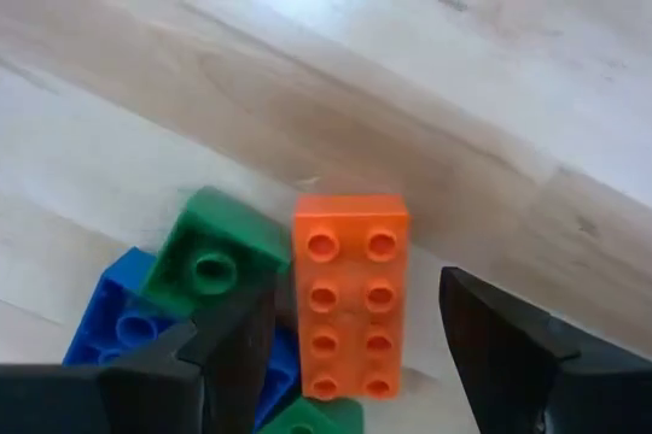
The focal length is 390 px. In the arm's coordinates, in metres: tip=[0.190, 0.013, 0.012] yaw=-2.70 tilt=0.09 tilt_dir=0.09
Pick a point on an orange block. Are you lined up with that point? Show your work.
Orange block: at (351, 241)
Spot straight below the gripper: (354, 287)
Gap right in the picture ≈ -0.002 m
Gap up in the picture ≈ 0.013 m
Picture right, in the arm's axes = (cos(yaw), sin(yaw)) = (cos(-2.70), sin(-2.70)) = (-0.904, -0.427)
Picture up, in the arm's axes = (-sin(yaw), cos(yaw)) = (0.427, -0.904)
Move = gap right × picture right + gap up × picture up = -0.002 × (-0.904, -0.427) + 0.013 × (0.427, -0.904) = (0.007, -0.011) m
Target = tip + move = (0.190, 0.013) + (0.007, -0.011) = (0.197, 0.002) m
Distance to move = √(0.007² + (-0.011)²) = 0.013 m
Lined up (within 0.02 m)? 0.013 < 0.02, so yes
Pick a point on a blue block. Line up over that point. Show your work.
Blue block: at (123, 323)
Spot straight below the gripper: (354, 287)
Gap right in the picture ≈ -0.069 m
Gap up in the picture ≈ -0.016 m
Picture right, in the arm's axes = (cos(yaw), sin(yaw)) = (cos(-2.70), sin(-2.70)) = (-0.904, -0.427)
Picture up, in the arm's axes = (-sin(yaw), cos(yaw)) = (0.427, -0.904)
Move = gap right × picture right + gap up × picture up = -0.069 × (-0.904, -0.427) + (-0.016) × (0.427, -0.904) = (0.056, 0.044) m
Target = tip + move = (0.190, 0.013) + (0.056, 0.044) = (0.246, 0.057) m
Distance to move = √(0.056² + 0.044²) = 0.071 m
Already lined up (within 0.02 m)? 0.071 ≥ 0.02, so no
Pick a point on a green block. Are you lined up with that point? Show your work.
Green block: at (310, 416)
Spot straight below the gripper: (354, 287)
Gap right in the picture ≈ -0.013 m
Gap up in the picture ≈ -0.053 m
Picture right, in the arm's axes = (cos(yaw), sin(yaw)) = (cos(-2.70), sin(-2.70)) = (-0.904, -0.427)
Picture up, in the arm's axes = (-sin(yaw), cos(yaw)) = (0.427, -0.904)
Move = gap right × picture right + gap up × picture up = -0.013 × (-0.904, -0.427) + (-0.053) × (0.427, -0.904) = (-0.011, 0.053) m
Target = tip + move = (0.190, 0.013) + (-0.011, 0.053) = (0.179, 0.066) m
Distance to move = √((-0.011)² + 0.053²) = 0.054 m
Lined up (within 0.02 m)? 0.054 ≥ 0.02, so no
